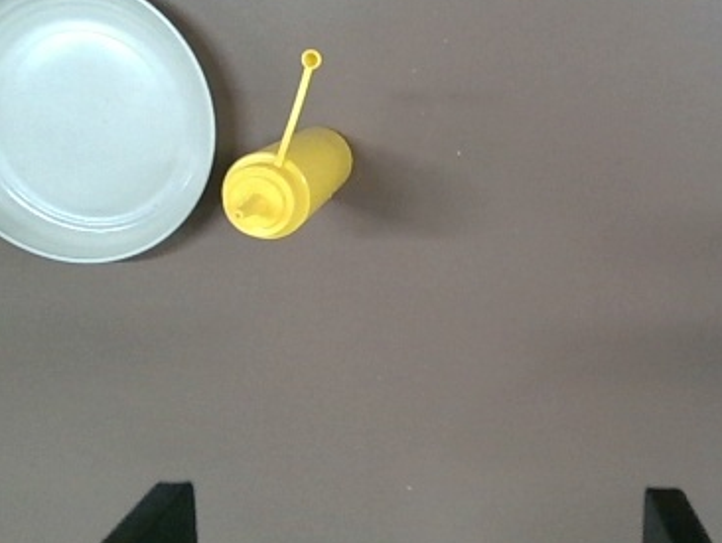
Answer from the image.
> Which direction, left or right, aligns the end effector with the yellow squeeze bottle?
left
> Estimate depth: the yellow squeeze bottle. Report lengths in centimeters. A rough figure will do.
around 39 centimeters
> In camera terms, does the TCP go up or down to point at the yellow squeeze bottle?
up
